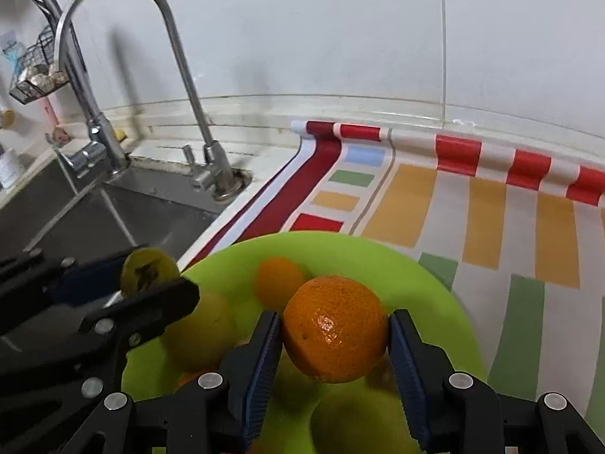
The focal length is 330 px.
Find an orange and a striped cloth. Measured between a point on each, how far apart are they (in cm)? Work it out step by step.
Orange: pixel (335, 328), depth ~ 10.7 cm
Striped cloth: pixel (570, 246), depth ~ 21.6 cm
Offset across the image ~ 19.1 cm
Depth offset = 21.6 - 10.7 = 10.9 cm
Total distance = sqrt(offset across the image**2 + depth offset**2) = sqrt(19.1**2 + 10.9**2) = 22.0 cm
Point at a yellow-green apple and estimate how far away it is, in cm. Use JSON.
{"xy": [362, 436], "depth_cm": 10.9}
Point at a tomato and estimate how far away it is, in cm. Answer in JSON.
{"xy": [149, 270], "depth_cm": 12.5}
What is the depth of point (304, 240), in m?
0.234
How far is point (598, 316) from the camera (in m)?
0.169
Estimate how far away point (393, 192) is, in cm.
29.3
